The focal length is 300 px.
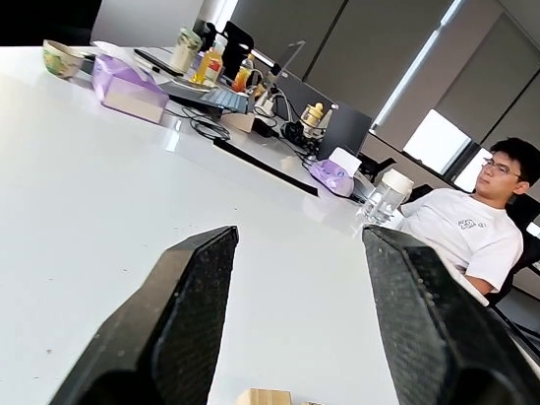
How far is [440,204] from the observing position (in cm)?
107.4

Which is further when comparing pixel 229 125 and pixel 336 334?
pixel 229 125

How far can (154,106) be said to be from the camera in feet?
1.839

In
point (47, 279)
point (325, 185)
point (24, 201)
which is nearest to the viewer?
point (47, 279)

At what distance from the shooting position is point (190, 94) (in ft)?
2.737

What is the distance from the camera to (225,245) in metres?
0.093

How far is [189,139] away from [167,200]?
26.7cm

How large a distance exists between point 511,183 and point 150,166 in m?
1.149

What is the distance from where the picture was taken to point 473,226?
98.9 centimetres

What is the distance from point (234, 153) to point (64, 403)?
0.647 m

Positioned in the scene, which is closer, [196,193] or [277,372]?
[277,372]

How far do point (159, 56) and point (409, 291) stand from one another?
132.4cm

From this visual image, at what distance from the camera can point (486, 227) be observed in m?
0.976

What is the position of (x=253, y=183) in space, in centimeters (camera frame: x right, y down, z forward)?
(-3.2, -3.6, 58.4)

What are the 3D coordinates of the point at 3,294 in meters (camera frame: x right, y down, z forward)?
(-0.160, 0.055, 0.189)

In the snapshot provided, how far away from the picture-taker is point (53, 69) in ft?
1.688

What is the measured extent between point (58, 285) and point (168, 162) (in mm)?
284

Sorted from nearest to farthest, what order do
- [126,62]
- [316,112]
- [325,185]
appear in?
[126,62] < [325,185] < [316,112]

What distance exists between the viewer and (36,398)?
153 millimetres

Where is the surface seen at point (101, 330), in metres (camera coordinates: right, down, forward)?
(-0.031, 0.024, 0.057)

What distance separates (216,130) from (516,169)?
1.006 meters

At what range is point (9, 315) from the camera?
0.592ft

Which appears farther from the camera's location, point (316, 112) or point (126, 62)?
point (316, 112)
